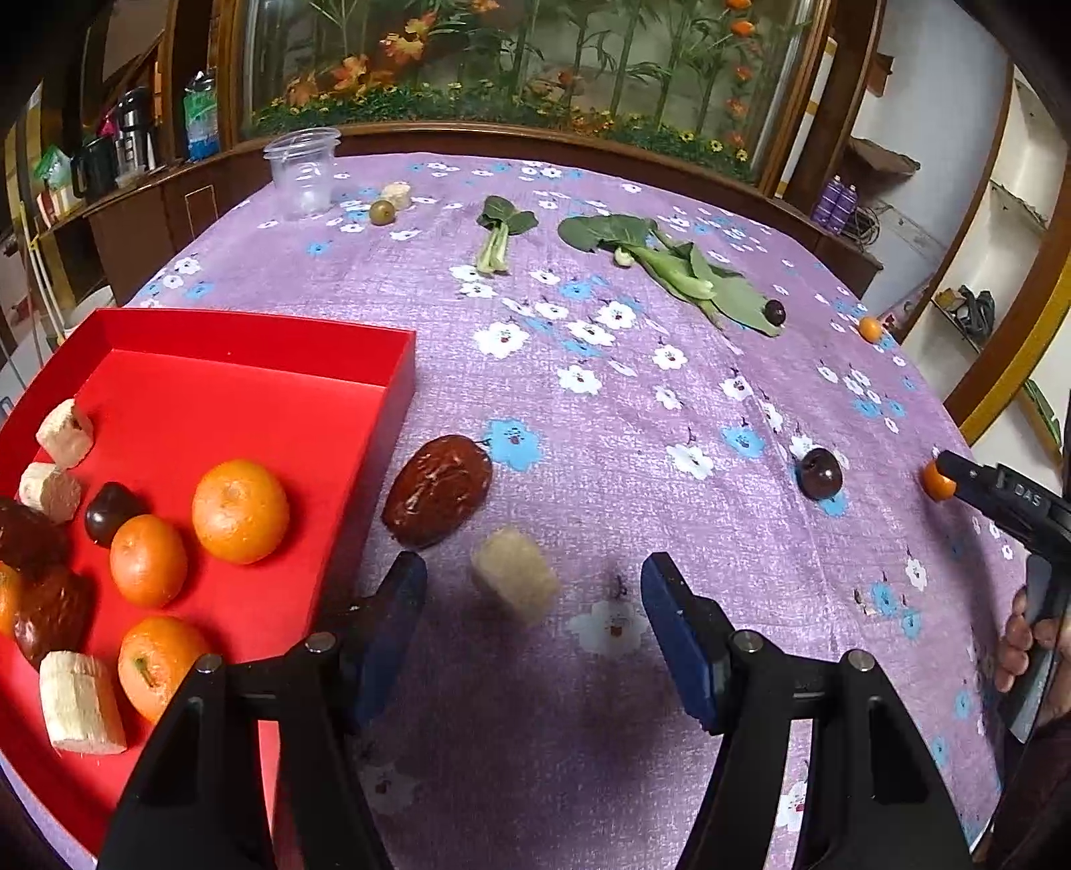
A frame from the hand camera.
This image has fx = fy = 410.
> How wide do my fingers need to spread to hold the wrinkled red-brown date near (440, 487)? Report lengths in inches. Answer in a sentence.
Width-wise, the wrinkled red-brown date near (440, 487) comes in at 1.1 inches.
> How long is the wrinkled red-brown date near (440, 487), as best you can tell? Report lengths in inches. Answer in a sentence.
The longest measurement of the wrinkled red-brown date near (440, 487) is around 1.7 inches.
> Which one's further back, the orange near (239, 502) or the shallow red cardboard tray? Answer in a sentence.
For the orange near (239, 502) versus the shallow red cardboard tray, the deeper object is the shallow red cardboard tray.
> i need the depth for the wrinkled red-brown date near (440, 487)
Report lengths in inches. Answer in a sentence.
From where the picture was taken, the wrinkled red-brown date near (440, 487) is about 5.3 inches away.
